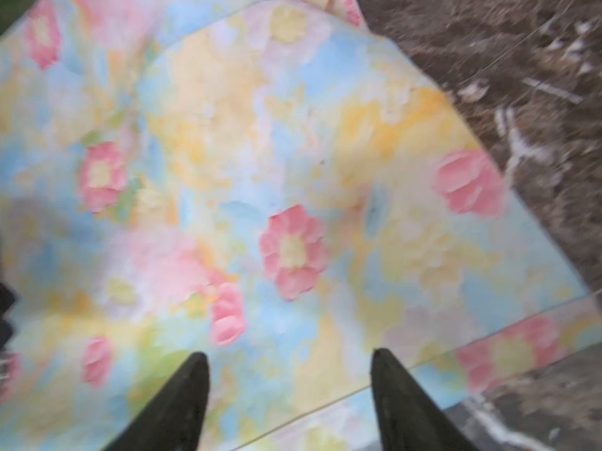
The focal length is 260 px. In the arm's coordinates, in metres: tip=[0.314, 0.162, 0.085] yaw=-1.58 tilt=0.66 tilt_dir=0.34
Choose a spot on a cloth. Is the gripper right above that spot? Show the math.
Cloth: pixel (251, 198)
Spot straight below the gripper: (318, 325)
Offset right in the image ≈ -0.043 m
Offset up in the image ≈ 0.072 m
Image right, in the arm's axes = (cos(yaw), sin(yaw)) = (cos(-1.58), sin(-1.58)) = (-0.009, -1.000)
Image up, in the arm's axes = (-sin(yaw), cos(yaw)) = (1.000, -0.009)
Move = offset right × image right + offset up × image up = -0.043 × (-0.009, -1.000) + 0.072 × (1.000, -0.009) = (0.072, 0.042) m
Goal = tip + move = (0.314, 0.162) + (0.072, 0.042) = (0.386, 0.204) m
Distance to move = √(0.072² + 0.042²) = 0.083 m
Lined up (within 0.02 m)? 0.083 ≥ 0.02, so no
